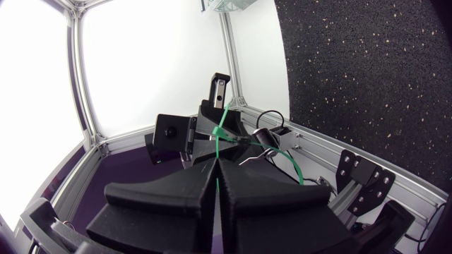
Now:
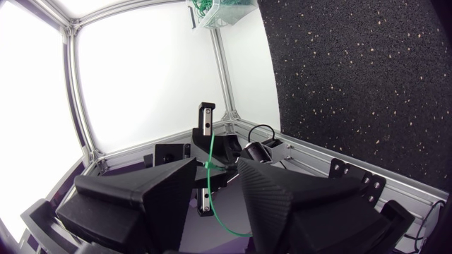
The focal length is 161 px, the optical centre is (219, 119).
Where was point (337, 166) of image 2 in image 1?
[347, 158]
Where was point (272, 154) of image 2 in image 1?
[281, 141]
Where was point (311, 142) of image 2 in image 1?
[321, 131]
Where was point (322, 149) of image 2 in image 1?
[332, 140]
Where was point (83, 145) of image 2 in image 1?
[85, 129]
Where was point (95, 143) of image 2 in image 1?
[97, 127]
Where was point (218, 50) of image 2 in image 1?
[227, 35]
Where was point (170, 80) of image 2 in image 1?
[177, 63]
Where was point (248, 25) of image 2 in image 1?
[259, 10]
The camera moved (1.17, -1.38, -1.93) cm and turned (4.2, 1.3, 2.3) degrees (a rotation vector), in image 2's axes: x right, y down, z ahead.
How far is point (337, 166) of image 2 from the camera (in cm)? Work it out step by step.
In image 1: (347, 158)
Lens distortion: too large to triangulate
Depth by eye ≈ 28.8 cm
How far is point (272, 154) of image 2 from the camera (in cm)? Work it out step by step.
In image 1: (281, 141)
Lens distortion: small
With the camera's turn undone = (281, 141) rotated by (-4.2, -1.3, -2.3) degrees = (279, 150)
Parallax in x = 279 − 272 = 7 px, too small to triangulate
Depth by eye ≈ 45.8 cm
